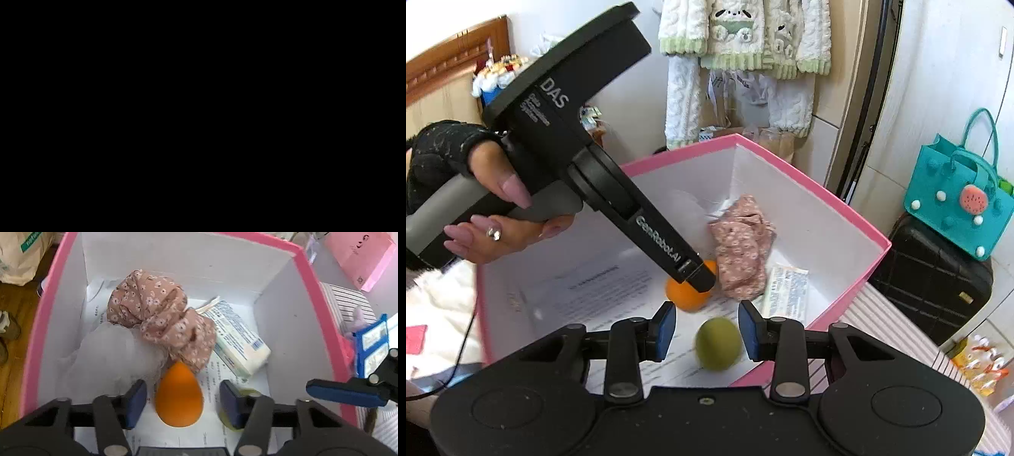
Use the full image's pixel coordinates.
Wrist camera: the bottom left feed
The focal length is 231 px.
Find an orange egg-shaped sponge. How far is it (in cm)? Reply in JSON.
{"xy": [179, 398], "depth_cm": 17.2}
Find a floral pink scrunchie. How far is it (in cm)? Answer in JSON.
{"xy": [161, 317], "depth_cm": 17.3}
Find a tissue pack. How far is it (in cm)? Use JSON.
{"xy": [237, 338], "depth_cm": 22.5}
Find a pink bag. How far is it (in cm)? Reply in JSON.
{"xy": [361, 246], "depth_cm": 66.8}
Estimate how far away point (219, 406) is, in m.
0.212
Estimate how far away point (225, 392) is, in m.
0.132
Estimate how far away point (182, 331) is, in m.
0.171
